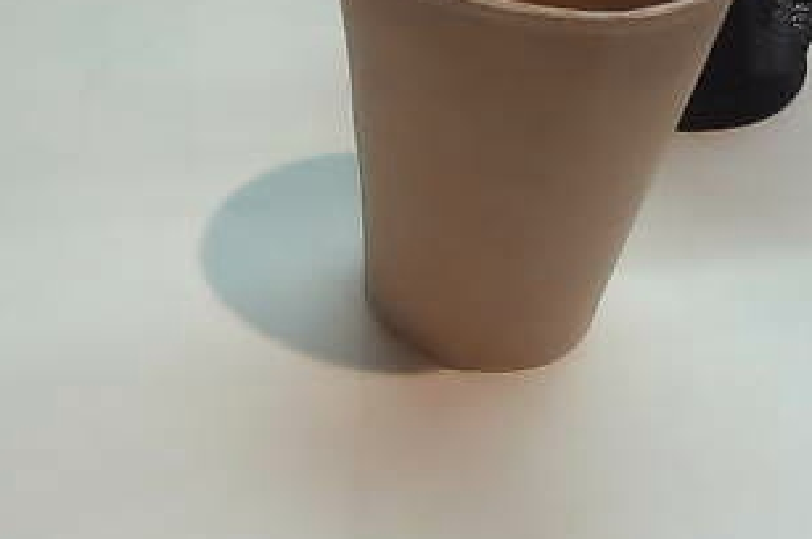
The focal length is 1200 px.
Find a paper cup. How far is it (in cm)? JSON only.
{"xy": [540, 85], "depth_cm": 19.7}
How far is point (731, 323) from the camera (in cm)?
26.9
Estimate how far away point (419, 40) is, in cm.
20.2
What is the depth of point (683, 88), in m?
0.211
